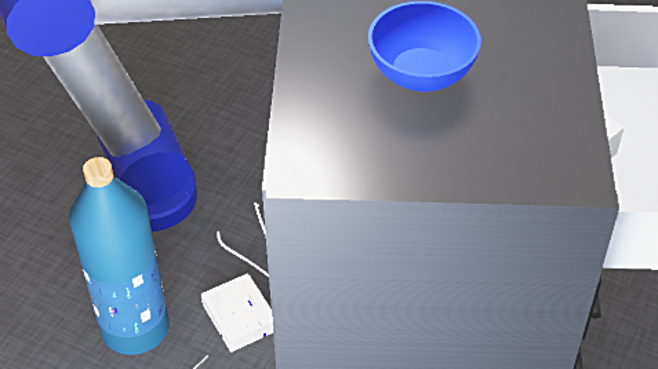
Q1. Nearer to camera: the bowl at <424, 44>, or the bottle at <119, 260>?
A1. the bowl

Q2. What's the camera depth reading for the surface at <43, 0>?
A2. 1.29 metres

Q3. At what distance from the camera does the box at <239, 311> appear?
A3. 1.51 metres

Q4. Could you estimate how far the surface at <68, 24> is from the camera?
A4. 1.32 metres

